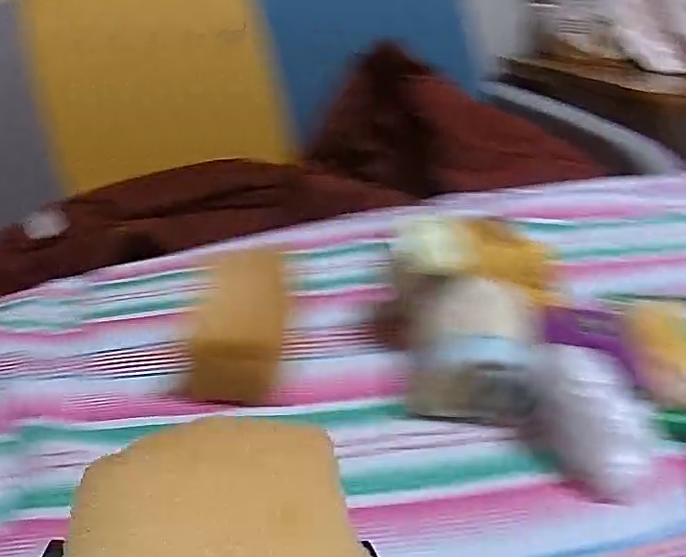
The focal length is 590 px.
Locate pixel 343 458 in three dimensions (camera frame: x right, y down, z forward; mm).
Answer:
(2, 74, 236)

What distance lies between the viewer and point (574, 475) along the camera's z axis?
0.705 ft

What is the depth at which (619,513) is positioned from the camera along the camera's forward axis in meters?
0.194

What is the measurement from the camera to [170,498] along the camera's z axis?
9.8 cm

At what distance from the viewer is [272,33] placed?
91.1 cm

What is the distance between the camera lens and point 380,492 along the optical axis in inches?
8.55

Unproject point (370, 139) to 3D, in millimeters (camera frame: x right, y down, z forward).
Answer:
(46, -204, 851)

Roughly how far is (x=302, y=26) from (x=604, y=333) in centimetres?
81.5

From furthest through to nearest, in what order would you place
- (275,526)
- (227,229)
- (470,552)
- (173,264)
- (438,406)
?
(227,229) → (173,264) → (438,406) → (470,552) → (275,526)

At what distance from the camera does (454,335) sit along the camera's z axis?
252mm

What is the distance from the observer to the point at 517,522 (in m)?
0.197

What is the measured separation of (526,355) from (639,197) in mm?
324

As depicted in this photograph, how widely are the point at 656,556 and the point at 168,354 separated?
268 mm

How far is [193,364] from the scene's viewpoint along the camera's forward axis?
0.264 m

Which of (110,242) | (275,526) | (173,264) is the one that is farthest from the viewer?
(110,242)

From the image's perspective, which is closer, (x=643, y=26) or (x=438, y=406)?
(x=438, y=406)

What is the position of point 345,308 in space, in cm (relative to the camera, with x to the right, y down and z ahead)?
(0.2, 1.8, 35.1)

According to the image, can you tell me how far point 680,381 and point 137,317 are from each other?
31.8 cm

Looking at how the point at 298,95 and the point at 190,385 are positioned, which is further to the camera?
the point at 298,95

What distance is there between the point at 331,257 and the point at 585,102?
2.796ft

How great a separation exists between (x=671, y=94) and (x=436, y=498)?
917 mm

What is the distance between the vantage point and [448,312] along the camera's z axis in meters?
0.268

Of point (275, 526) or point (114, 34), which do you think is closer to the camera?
point (275, 526)
